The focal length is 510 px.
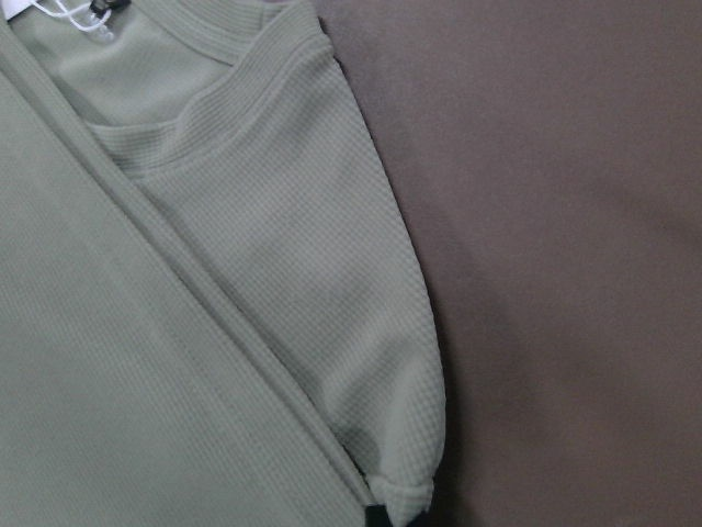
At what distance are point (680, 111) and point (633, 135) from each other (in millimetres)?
14

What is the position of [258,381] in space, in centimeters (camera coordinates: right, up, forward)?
(-3.2, -4.0, 17.2)

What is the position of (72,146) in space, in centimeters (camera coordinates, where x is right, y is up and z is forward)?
(-11.7, 4.8, 21.2)

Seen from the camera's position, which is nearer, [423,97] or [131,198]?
[423,97]

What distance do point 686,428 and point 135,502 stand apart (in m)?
0.181

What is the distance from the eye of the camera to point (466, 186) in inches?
6.48

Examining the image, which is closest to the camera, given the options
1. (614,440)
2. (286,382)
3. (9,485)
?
(614,440)

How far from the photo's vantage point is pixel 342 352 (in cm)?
16.7

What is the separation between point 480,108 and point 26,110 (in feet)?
0.631

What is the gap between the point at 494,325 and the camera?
0.518 ft

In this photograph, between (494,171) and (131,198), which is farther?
(131,198)

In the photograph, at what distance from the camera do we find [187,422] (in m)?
0.178

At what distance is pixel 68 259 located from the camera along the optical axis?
0.206 meters

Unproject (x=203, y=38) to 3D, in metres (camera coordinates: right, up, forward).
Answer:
(-0.058, 0.087, 0.199)

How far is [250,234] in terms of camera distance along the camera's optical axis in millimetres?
182

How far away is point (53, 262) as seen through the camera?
209mm

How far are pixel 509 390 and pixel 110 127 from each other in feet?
0.593

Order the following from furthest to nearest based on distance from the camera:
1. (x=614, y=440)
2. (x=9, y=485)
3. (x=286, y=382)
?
(x=9, y=485)
(x=286, y=382)
(x=614, y=440)

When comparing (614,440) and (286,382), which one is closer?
(614,440)

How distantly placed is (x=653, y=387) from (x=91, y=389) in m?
0.193

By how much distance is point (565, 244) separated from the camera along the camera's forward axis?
155 mm

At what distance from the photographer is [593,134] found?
0.156 metres

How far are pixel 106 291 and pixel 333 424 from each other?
0.105 meters
